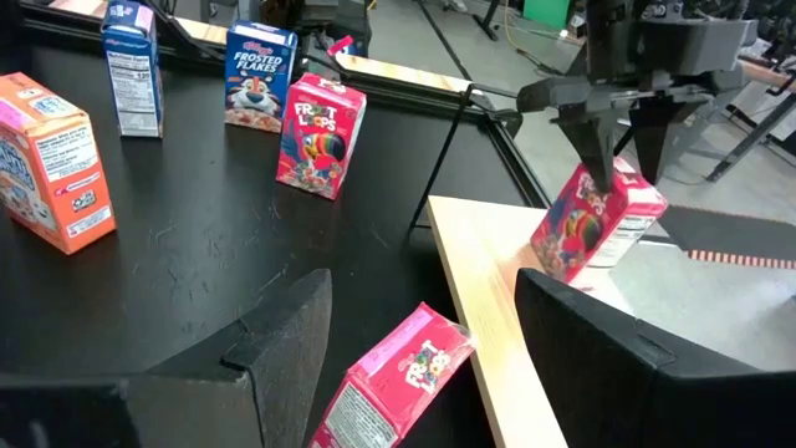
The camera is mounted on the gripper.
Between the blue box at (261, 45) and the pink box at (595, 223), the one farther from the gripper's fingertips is the blue box.
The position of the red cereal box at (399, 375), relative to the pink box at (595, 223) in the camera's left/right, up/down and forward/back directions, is 19 centimeters to the left, 8 centimeters down and 17 centimeters back.
